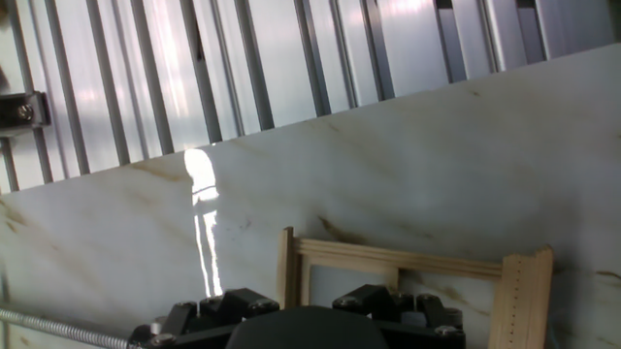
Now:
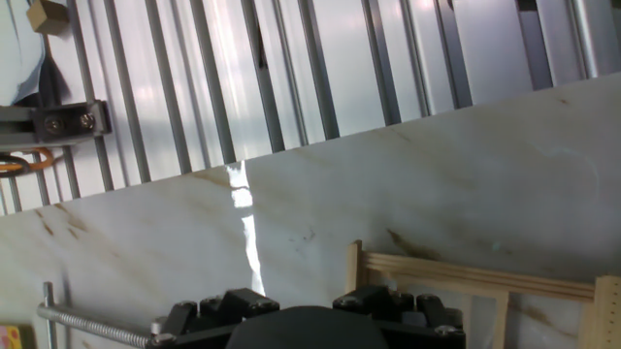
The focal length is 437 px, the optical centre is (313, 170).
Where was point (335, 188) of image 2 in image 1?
[270, 178]
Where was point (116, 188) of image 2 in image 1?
[56, 180]
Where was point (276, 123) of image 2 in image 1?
[213, 115]
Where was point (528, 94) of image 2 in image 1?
[446, 86]
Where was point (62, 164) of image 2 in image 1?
[1, 156]
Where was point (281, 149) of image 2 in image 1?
[219, 140]
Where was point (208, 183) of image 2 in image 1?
[146, 174]
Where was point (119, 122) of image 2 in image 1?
[59, 114]
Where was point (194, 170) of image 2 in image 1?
[133, 161]
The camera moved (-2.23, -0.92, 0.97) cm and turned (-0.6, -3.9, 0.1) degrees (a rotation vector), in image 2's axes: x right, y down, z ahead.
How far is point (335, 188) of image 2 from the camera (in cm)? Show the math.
In image 1: (270, 178)
Lens distortion: small
Without the rotation = (270, 178) rotated by (0.6, 3.9, -0.1) degrees = (300, 173)
Shift in x = 300 - 335 = -35 px
Pixels from centre = 300 - 313 = -13 px
Depth = (focal length * move right - pixels from centre * move ahead) / shift = (437 * (-2.23) - (-13) * 0.97) / (-35) = (-974.51 - (-12.61)) / (-35) = -961.9 / (-35) = 27.5 cm
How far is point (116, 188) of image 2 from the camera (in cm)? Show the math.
In image 1: (56, 180)
Lens distortion: small
Without the rotation = (56, 180) rotated by (0.6, 3.9, -0.1) degrees = (95, 176)
Shift in x = 95 - 116 = -21 px
Pixels from centre = 95 - 313 = -218 px
Depth = (focal length * move right - pixels from centre * move ahead) / shift = (437 * (-2.23) - (-218) * 0.97) / (-21) = (-974.51 - (-211.46)) / (-21) = -763.05 / (-21) = 36.3 cm
